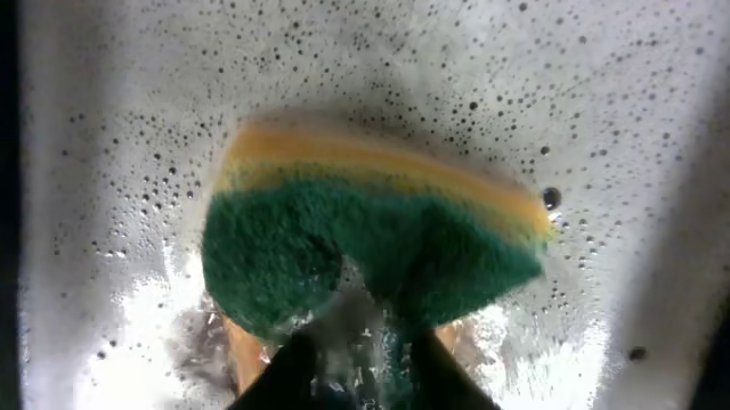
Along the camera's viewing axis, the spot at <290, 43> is 85 mm out.
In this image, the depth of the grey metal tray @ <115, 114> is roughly 90 mm.
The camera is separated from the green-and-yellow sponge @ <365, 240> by 77 mm.
